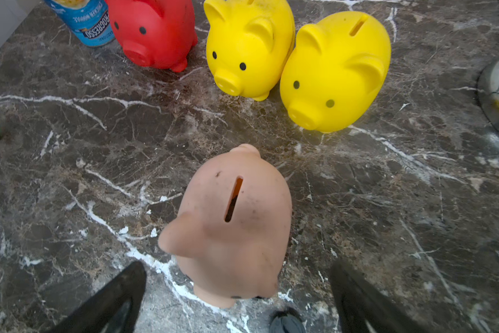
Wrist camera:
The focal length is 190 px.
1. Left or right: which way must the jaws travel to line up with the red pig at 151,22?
left
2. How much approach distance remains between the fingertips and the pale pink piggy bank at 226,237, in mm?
30 millimetres
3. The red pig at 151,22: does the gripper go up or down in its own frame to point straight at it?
up
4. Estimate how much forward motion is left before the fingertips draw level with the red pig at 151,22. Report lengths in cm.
20.6 centimetres
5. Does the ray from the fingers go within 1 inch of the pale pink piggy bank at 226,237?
yes
